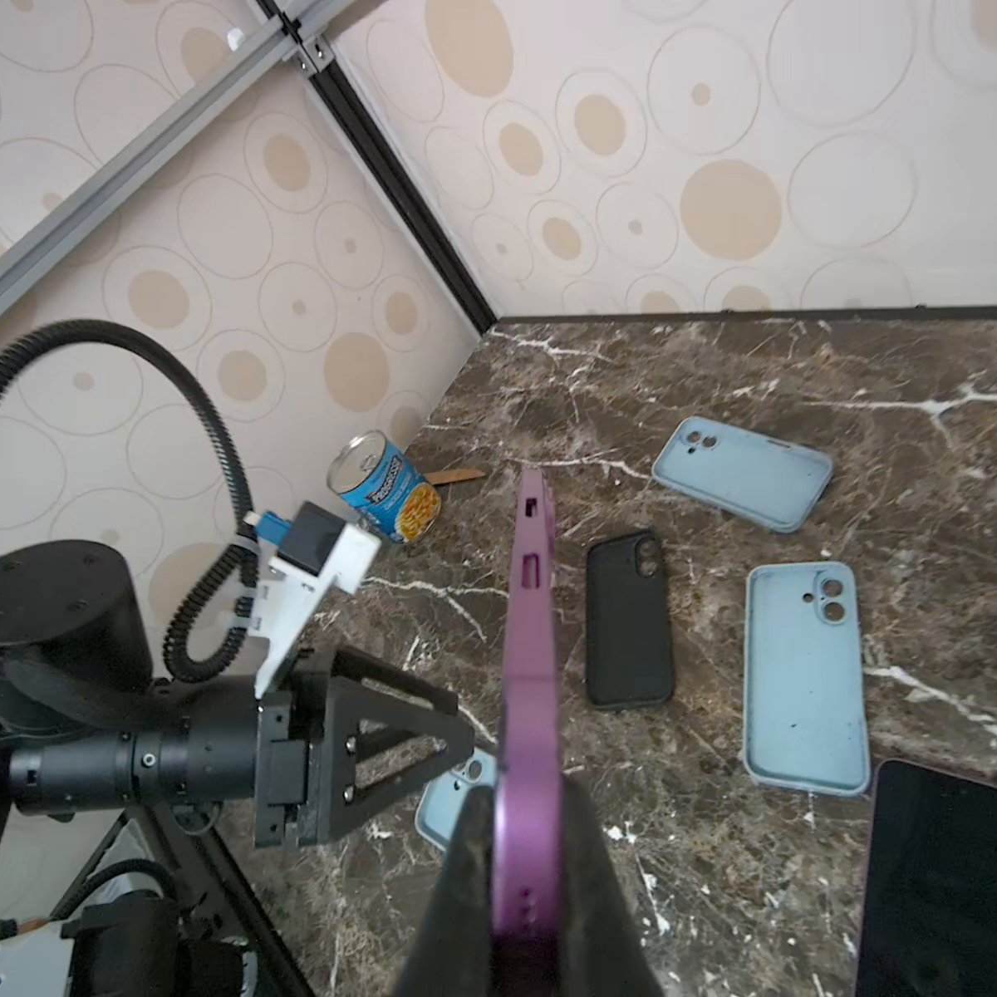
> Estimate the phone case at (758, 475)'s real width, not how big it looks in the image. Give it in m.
0.077 meters.
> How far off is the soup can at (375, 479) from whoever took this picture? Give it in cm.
61.5 centimeters.
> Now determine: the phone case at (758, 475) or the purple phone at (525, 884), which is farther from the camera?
The phone case.
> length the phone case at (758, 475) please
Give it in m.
0.148 meters.
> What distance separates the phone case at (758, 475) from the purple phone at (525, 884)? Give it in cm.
48.0 centimeters.
